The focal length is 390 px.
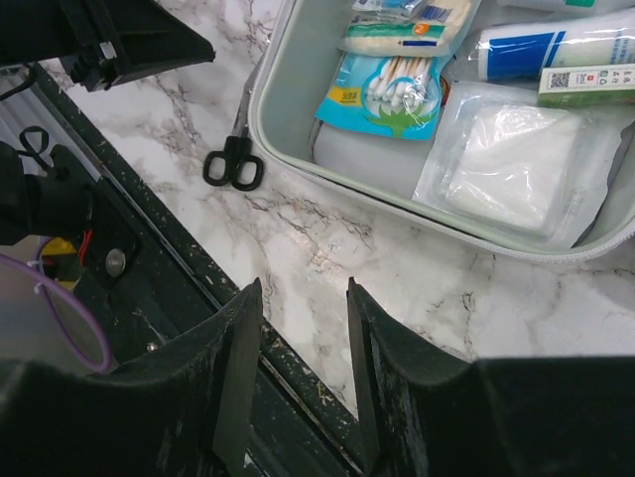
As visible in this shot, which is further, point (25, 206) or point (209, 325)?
point (25, 206)

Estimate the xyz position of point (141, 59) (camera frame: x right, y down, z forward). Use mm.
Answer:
(-123, -125, 265)

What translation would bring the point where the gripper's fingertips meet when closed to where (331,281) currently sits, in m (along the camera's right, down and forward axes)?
(0.015, 0.013, 0.163)

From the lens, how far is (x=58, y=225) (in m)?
0.403

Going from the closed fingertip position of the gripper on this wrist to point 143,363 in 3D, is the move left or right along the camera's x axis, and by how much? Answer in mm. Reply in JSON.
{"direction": "left", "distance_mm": 29}

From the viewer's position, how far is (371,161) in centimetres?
29.5

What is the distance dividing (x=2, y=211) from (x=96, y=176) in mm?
124

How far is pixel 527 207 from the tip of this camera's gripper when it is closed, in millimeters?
157

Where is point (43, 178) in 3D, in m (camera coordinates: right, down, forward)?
(-0.283, -0.064, 0.394)

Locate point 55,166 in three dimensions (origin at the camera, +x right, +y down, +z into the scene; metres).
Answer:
(-0.324, -0.090, 0.470)

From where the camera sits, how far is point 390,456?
2.65 inches

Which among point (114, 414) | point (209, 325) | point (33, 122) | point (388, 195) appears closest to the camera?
point (114, 414)

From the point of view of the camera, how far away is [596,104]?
224mm

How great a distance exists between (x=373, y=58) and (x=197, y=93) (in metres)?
0.196

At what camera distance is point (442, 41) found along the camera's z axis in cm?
24.1

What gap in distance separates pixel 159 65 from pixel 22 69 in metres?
0.405

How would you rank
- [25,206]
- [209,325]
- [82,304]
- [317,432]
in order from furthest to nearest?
[82,304], [25,206], [317,432], [209,325]

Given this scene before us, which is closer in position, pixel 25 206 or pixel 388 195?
pixel 388 195

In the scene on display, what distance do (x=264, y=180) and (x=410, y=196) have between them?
0.438ft

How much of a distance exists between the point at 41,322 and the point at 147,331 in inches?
7.05

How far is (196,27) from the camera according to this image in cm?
39.7

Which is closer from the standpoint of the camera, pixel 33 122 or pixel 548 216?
pixel 548 216

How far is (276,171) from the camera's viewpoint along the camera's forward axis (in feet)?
1.122

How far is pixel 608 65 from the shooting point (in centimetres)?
21.6

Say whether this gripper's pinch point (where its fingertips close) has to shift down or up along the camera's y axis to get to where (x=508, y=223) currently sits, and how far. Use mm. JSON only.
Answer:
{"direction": "up", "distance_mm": 30}

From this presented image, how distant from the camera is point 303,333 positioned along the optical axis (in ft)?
1.047

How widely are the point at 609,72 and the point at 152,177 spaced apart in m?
0.388
